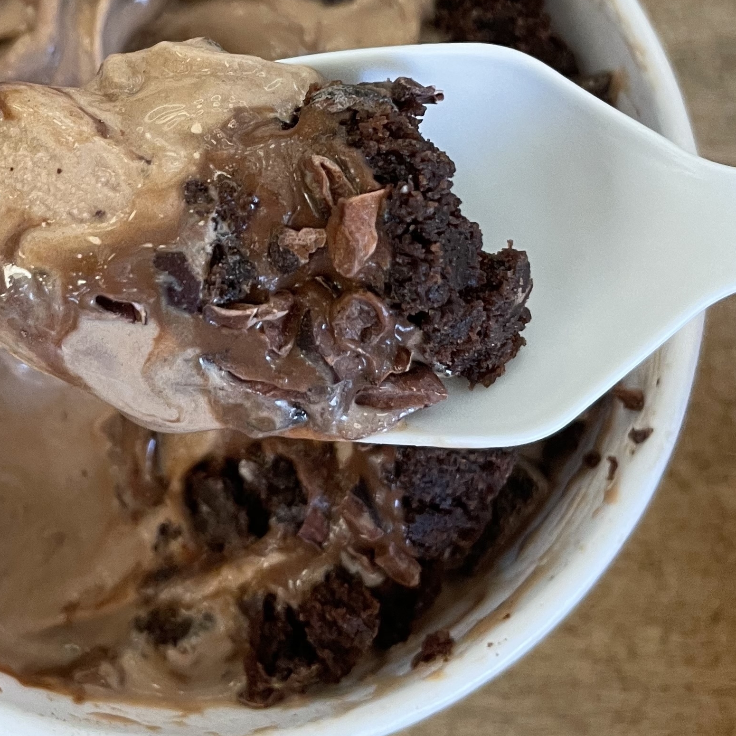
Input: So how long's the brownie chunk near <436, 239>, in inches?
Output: approx. 1.0 inches
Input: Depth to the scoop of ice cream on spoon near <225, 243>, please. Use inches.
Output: approx. 5.3 inches
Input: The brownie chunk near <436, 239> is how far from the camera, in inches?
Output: approx. 5.3 inches
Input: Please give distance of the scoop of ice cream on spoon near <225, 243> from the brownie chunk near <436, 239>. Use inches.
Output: approx. 0.7 inches
